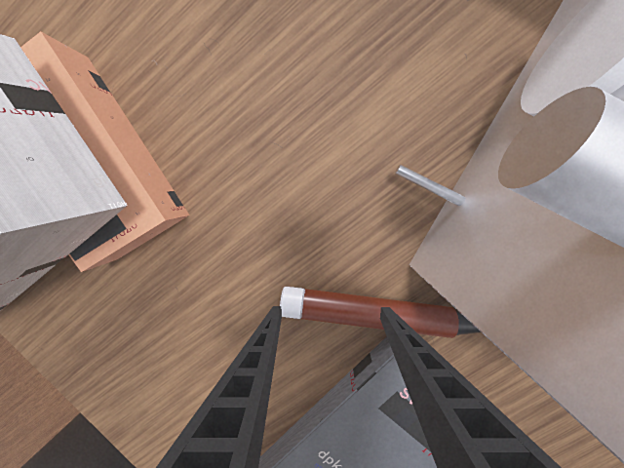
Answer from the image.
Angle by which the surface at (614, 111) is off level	25°
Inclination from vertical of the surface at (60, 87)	90°
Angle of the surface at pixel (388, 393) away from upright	90°
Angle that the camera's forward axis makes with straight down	10°
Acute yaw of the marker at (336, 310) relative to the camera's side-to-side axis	6°
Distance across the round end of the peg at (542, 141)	2.1 cm
